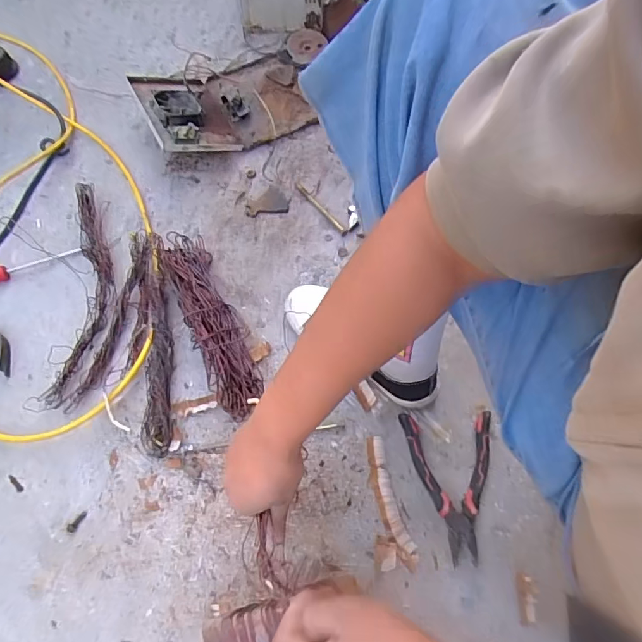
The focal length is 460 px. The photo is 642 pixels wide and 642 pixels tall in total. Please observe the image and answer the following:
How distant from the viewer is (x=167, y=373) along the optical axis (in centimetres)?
63.5

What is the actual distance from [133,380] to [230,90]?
1.916ft

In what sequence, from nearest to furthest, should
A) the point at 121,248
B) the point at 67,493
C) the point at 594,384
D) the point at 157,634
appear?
the point at 594,384 → the point at 157,634 → the point at 67,493 → the point at 121,248

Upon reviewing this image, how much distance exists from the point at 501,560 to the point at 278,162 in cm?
71.8

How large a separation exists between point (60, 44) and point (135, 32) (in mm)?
158

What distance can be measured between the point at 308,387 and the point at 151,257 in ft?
1.474

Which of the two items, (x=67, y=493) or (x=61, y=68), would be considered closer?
(x=67, y=493)

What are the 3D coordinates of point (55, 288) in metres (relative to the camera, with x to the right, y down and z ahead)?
(-0.420, -0.052, 0.721)

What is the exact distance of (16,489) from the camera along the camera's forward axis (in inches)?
23.28

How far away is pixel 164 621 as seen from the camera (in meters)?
0.534

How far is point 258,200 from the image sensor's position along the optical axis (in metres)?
0.805

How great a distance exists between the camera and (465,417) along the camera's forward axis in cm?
64.0

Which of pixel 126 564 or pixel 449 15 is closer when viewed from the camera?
pixel 449 15

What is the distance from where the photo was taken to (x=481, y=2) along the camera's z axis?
263 mm

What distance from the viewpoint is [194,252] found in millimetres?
709

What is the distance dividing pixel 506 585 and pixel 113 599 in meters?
0.469

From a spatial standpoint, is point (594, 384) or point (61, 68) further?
point (61, 68)

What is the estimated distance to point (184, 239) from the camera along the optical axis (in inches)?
28.16

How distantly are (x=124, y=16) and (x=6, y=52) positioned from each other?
261mm

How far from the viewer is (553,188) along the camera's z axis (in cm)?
19.7

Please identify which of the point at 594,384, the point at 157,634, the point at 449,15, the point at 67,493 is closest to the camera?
the point at 594,384

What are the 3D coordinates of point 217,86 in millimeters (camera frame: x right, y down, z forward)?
(-205, -464, 906)

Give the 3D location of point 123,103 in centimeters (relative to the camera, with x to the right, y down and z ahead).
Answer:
(-39.1, -42.9, 90.1)
